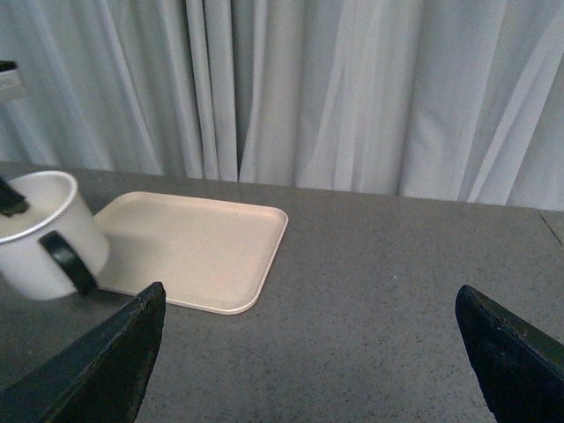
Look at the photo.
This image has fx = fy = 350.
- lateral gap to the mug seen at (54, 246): 209 mm left
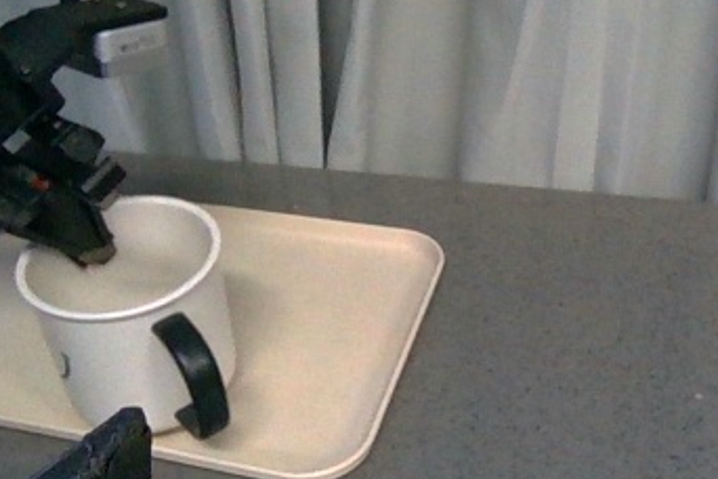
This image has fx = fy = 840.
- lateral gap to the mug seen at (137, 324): 141 mm left
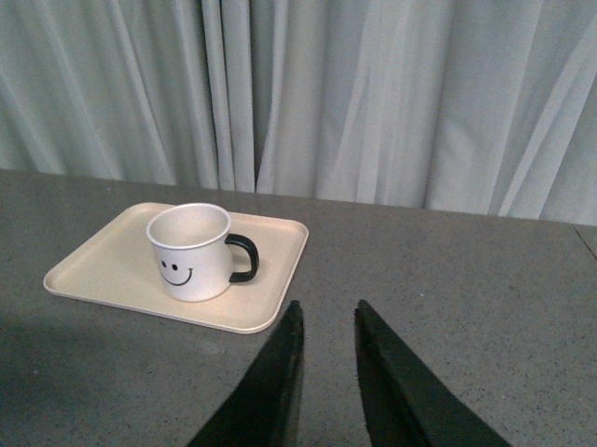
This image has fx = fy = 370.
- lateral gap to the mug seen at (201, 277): 118 mm left
